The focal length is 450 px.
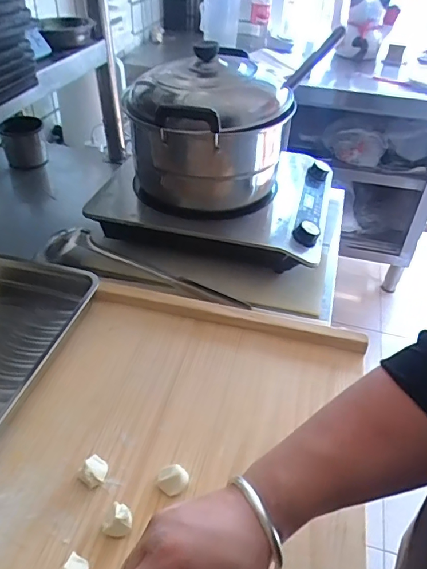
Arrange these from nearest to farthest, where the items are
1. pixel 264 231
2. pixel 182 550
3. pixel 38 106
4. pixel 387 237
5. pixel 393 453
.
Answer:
1. pixel 182 550
2. pixel 393 453
3. pixel 264 231
4. pixel 38 106
5. pixel 387 237

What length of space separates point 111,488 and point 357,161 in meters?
1.66

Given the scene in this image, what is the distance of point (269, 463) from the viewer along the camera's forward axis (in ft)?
1.01

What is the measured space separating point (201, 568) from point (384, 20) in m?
2.19

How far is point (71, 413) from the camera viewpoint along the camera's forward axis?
51.6cm

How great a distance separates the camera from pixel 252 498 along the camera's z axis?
29.4 centimetres

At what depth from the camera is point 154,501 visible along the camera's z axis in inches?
16.92

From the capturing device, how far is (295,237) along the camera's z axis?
0.70 metres

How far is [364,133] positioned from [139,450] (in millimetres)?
1667

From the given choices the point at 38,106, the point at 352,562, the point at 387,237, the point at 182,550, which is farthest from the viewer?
the point at 387,237

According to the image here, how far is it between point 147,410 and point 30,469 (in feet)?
0.42

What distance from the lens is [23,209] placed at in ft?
3.73

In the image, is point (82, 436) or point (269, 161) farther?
point (269, 161)

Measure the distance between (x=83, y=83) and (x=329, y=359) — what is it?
94.3 cm

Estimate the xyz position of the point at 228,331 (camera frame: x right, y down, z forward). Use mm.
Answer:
(19, 62, 599)

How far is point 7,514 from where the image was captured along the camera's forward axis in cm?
41.8

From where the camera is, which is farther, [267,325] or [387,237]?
[387,237]

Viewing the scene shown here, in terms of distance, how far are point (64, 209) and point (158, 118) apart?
60.2 cm

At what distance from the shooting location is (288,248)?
68.3cm

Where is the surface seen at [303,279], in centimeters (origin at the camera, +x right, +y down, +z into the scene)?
(14.6, -0.9, 73.4)

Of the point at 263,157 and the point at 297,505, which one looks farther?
the point at 263,157

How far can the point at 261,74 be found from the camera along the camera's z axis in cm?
75.1

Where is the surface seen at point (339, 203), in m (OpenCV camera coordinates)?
(0.259, -0.167, 0.936)
